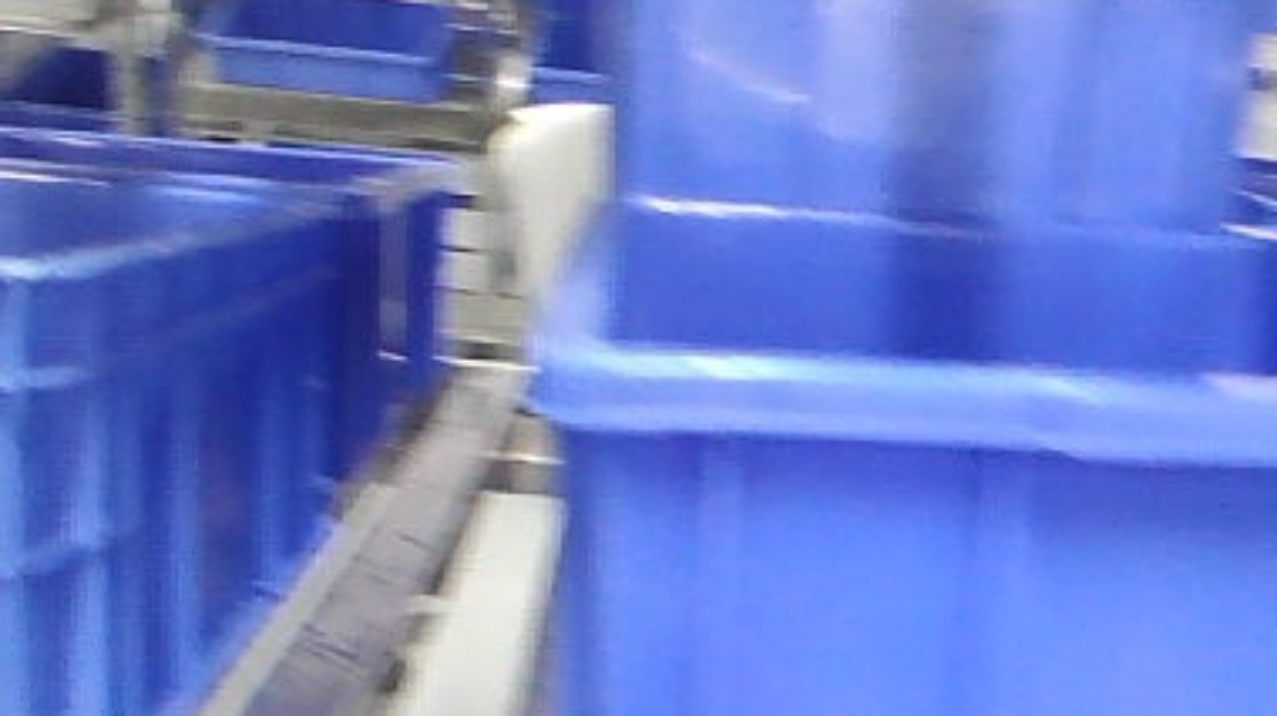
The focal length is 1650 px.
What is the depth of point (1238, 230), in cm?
89.1
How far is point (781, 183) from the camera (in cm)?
87.1
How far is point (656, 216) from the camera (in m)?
0.864
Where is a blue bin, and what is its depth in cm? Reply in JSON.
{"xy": [999, 65], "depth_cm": 86.1}
